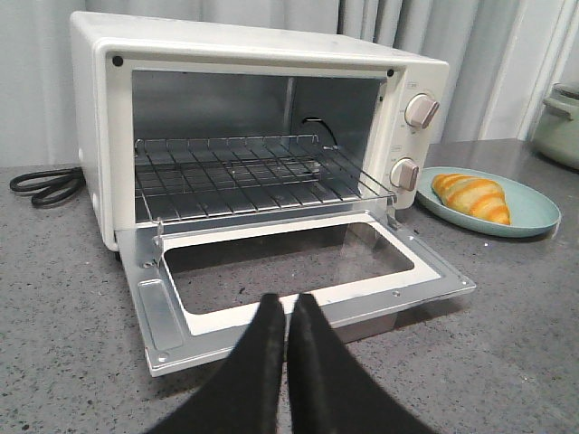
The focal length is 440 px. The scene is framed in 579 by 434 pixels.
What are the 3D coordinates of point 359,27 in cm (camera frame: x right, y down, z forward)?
(11.7, -28.9, 75.5)

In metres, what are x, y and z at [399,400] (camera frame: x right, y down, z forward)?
(0.078, 0.145, 0.322)

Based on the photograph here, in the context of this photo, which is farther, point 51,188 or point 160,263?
point 51,188

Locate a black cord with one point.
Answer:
[41, 186]

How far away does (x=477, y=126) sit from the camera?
1012 millimetres

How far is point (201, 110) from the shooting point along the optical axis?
0.604 m

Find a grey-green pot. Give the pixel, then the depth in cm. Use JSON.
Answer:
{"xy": [561, 122], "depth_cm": 88.9}

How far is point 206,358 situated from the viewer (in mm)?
293

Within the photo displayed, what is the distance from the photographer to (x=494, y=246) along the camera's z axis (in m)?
0.552

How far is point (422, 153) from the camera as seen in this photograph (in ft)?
1.687

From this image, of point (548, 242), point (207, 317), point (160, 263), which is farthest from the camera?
point (548, 242)

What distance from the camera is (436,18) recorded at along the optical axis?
0.805 m

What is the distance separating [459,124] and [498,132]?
138mm

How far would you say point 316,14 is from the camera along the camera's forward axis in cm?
73.3

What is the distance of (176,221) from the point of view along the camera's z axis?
0.419 meters

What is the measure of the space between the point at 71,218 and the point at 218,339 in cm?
27.7

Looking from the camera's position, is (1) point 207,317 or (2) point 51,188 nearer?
(1) point 207,317

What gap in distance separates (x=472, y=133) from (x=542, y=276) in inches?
22.82

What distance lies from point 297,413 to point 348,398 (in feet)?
0.074
